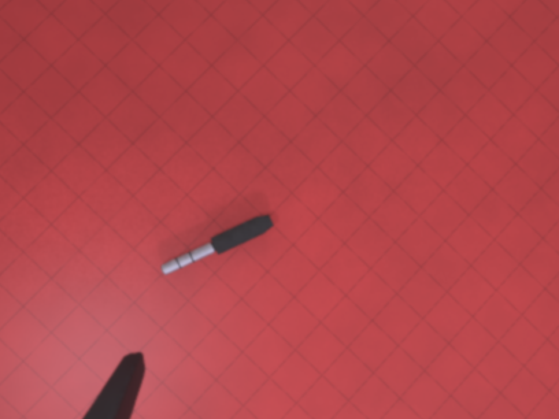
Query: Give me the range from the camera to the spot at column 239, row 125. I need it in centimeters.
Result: Around 36.0cm
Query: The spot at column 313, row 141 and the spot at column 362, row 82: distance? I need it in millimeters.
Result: Around 44mm
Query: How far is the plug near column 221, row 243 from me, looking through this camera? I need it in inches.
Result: Around 13.7in
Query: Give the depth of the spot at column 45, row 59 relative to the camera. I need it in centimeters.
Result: Around 35.7cm
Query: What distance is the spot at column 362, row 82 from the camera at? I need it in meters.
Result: Around 0.363m
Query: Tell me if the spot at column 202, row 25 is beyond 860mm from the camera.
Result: No
